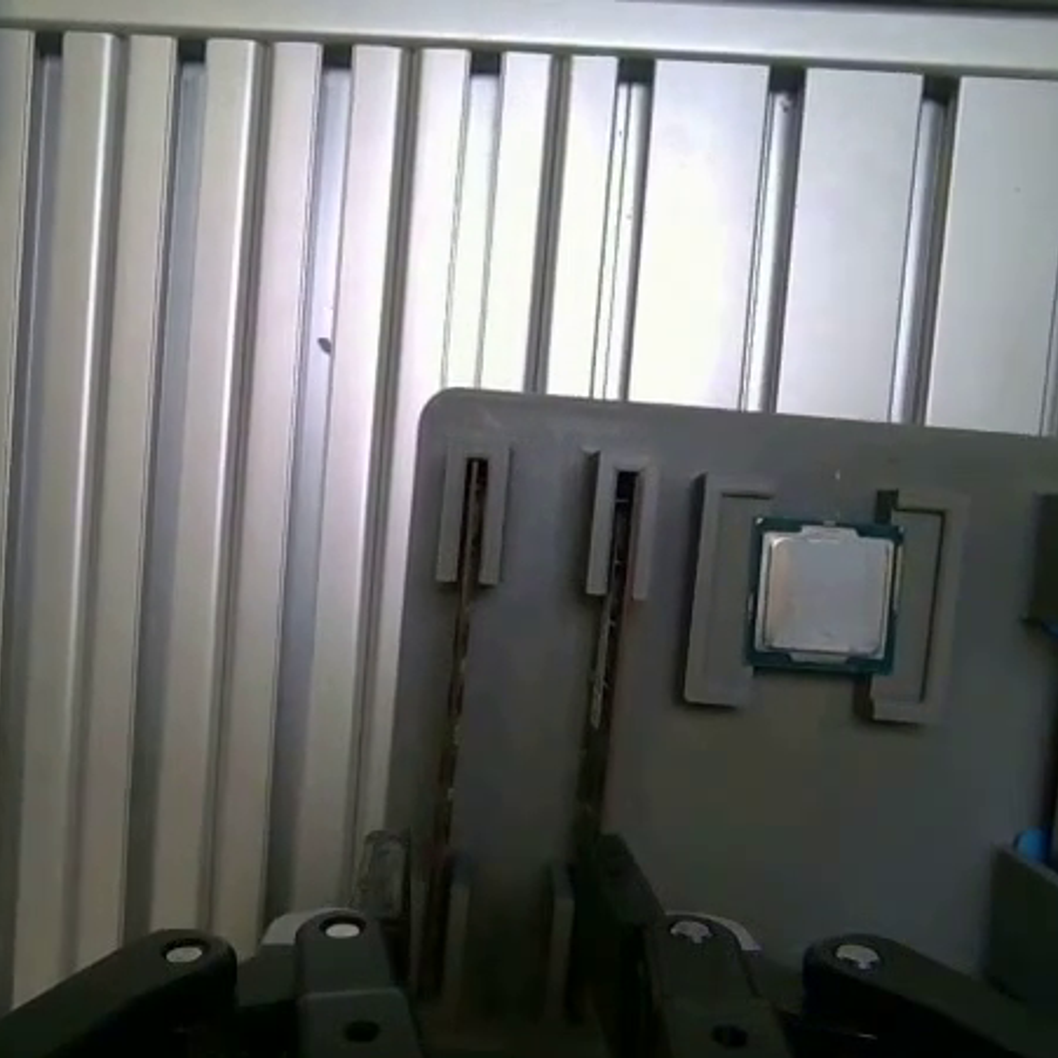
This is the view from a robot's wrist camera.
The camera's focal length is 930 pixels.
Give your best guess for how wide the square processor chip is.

0.035 m

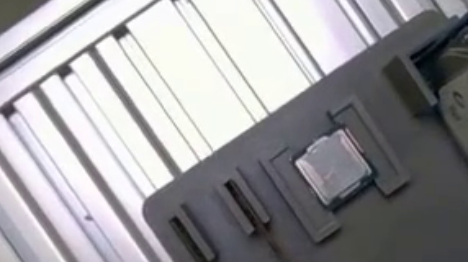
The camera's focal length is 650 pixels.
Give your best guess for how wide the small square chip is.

0.034 m

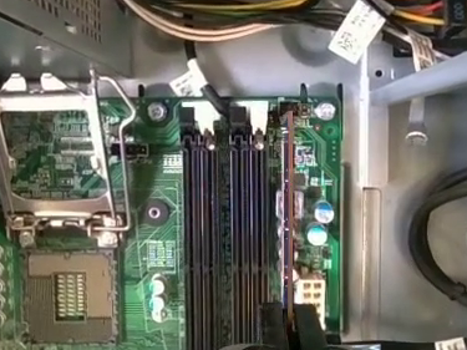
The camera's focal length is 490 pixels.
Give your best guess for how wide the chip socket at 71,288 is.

0.040 m

